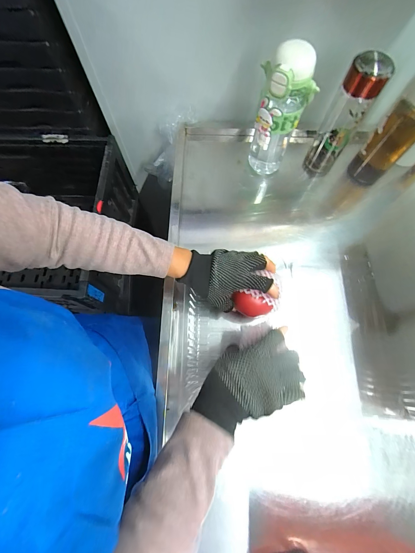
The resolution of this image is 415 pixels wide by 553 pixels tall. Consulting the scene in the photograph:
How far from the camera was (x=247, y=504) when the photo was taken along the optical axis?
0.398 m

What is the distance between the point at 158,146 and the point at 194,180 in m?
0.212

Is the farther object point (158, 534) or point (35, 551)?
point (158, 534)

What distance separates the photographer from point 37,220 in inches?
11.31

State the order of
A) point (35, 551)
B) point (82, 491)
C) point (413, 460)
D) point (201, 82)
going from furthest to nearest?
point (201, 82) > point (413, 460) > point (82, 491) > point (35, 551)

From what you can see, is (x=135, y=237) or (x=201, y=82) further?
(x=201, y=82)

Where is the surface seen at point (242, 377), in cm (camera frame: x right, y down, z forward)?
(4.2, 12.1, 29.3)

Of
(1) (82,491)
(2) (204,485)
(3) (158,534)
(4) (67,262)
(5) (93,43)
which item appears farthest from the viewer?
(5) (93,43)

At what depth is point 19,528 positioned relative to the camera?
14.5cm

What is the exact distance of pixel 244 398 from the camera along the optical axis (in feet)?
0.937

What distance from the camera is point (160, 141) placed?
0.671 metres

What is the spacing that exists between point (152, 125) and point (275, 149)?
320 mm

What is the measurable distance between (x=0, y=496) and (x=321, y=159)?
65.8 cm

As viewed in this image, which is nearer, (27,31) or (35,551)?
(35,551)

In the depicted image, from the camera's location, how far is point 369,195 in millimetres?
640

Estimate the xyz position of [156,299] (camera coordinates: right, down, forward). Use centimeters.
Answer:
(-19.9, 8.8, 95.3)

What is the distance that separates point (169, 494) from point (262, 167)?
573mm

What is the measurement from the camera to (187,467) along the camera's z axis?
249 mm

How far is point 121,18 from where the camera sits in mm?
384

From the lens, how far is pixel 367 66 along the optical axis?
0.375m

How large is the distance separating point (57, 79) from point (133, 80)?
14.5cm

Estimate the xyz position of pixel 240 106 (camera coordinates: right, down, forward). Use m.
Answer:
(0.078, -0.410, 0.589)

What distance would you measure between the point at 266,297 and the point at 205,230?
2.303ft
